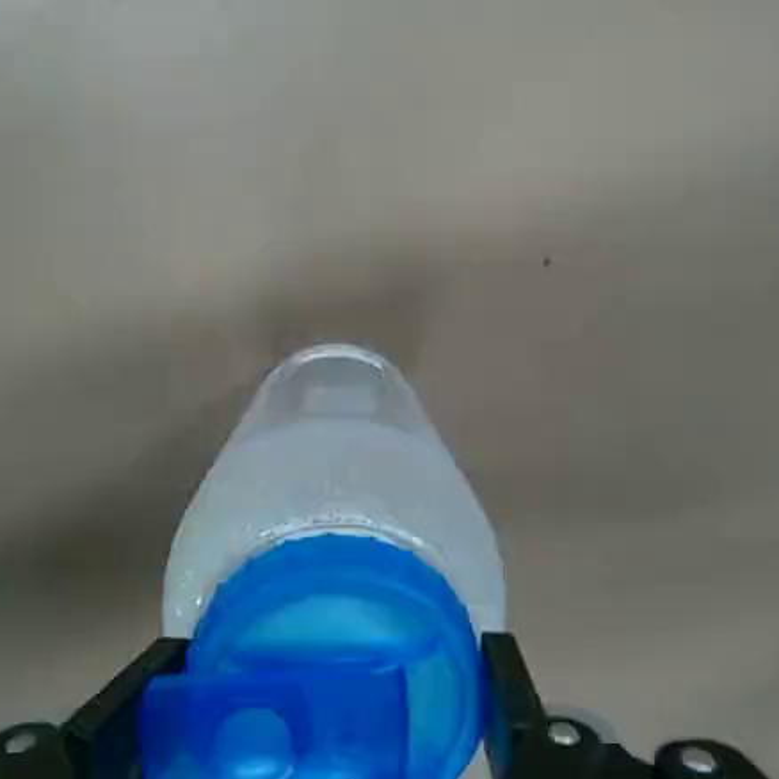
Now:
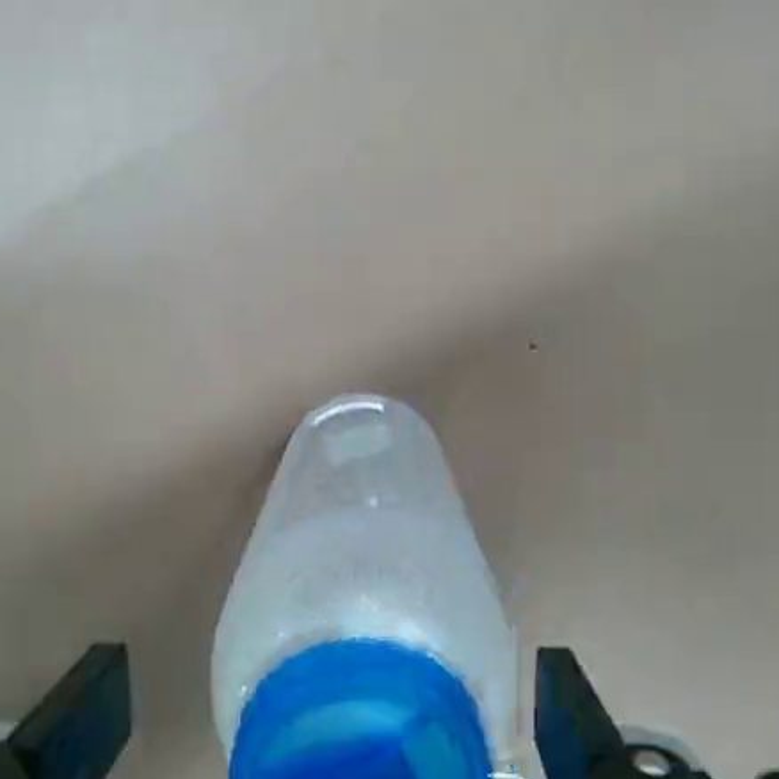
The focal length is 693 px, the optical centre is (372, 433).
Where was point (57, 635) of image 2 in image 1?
[4, 456]
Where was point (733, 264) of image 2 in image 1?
[761, 223]
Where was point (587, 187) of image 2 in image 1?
[642, 108]
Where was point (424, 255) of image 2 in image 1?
[461, 140]
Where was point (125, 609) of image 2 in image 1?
[79, 443]
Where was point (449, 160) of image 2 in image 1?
[511, 44]
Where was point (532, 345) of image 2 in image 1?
[546, 261]
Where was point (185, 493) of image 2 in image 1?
[164, 337]
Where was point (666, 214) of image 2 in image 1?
[711, 156]
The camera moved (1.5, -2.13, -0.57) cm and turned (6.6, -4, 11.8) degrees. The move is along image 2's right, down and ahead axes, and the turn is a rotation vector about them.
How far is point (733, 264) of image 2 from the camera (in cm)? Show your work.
Same point in image 1: (761, 223)
Lens distortion: small
Without the rotation = (761, 223) rotated by (-6.6, 4, -11.8) degrees = (768, 221)
Shift in y = 221 - 264 = -43 px
Pixels from centre = 221 - 433 = -212 px
Depth = (focal length * move down - pixels from centre * move ahead) / shift = (693 * (-2.13) - (-212) * (-0.57)) / (-43) = (-1476.09 - 120.84) / (-43) = -1596.93 / (-43) = 37.1 cm
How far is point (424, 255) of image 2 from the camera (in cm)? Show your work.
Same point in image 1: (461, 140)
Lens distortion: small
Without the rotation = (461, 140) rotated by (-6.6, 4, -11.8) degrees = (454, 211)
Shift in y = 211 - 255 = -44 px
Pixels from centre = 211 - 433 = -222 px
Depth = (focal length * move down - pixels from centre * move ahead) / shift = (693 * (-2.13) - (-222) * (-0.57)) / (-44) = (-1476.09 - 126.54) / (-44) = -1602.63 / (-44) = 36.4 cm
